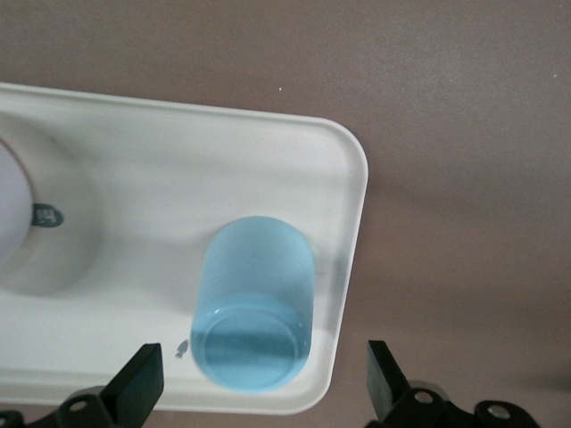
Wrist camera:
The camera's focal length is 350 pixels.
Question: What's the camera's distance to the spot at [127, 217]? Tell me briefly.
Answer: The camera depth at the spot at [127, 217] is 0.219m.

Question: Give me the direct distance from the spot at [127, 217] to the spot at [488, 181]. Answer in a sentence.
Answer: A straight line from the spot at [127, 217] to the spot at [488, 181] would be 0.234m long.

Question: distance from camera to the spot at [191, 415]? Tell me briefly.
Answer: The spot at [191, 415] appears at a camera distance of 0.274m.

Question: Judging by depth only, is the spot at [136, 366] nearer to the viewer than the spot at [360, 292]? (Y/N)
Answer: Y

